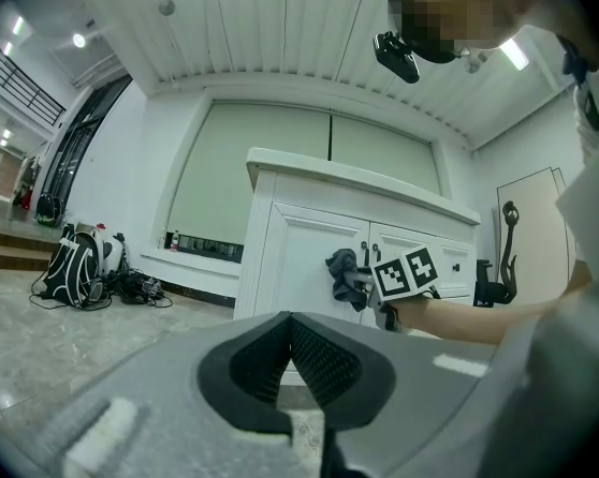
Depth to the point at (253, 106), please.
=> Around 1733mm
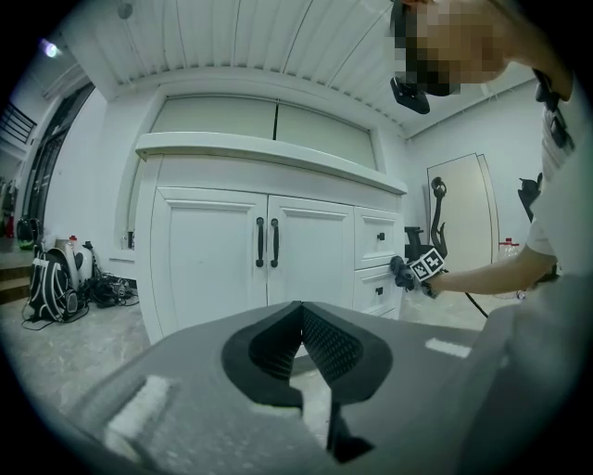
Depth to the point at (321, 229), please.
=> Around 398mm
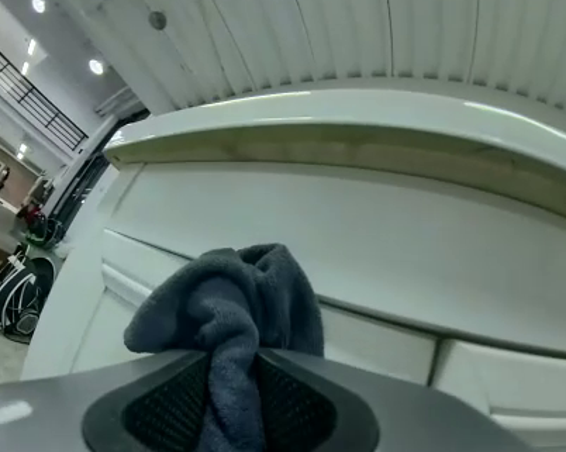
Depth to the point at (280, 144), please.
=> Around 141mm
